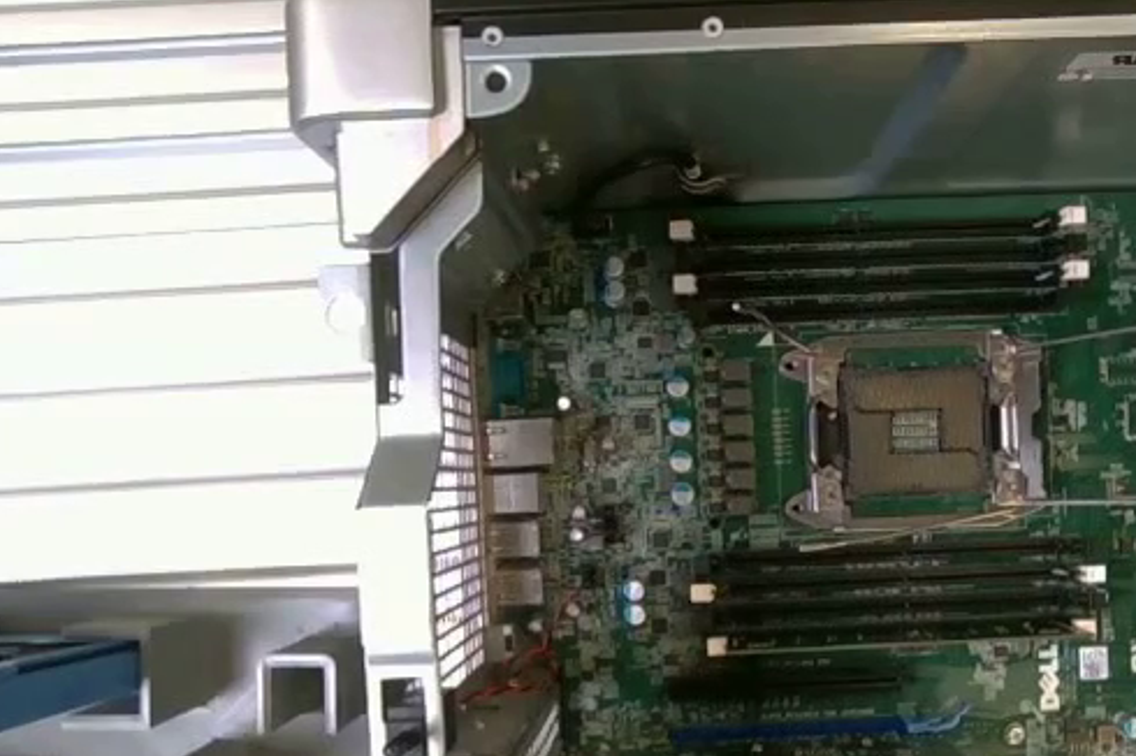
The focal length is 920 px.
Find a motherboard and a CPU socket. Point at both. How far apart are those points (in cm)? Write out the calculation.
Motherboard: pixel (889, 485), depth ≈ 35.6 cm
CPU socket: pixel (921, 439), depth ≈ 35.7 cm
Difference across the image ≈ 2.2 cm
Depth difference = 35.7 − 35.6 = 0.1 cm
Distance = √(difference across the image² + depth difference²) = √(2.2² + 0.1²) = 2.2 cm
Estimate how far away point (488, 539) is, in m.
0.32
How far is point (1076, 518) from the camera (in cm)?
35.9
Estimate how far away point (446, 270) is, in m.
0.23
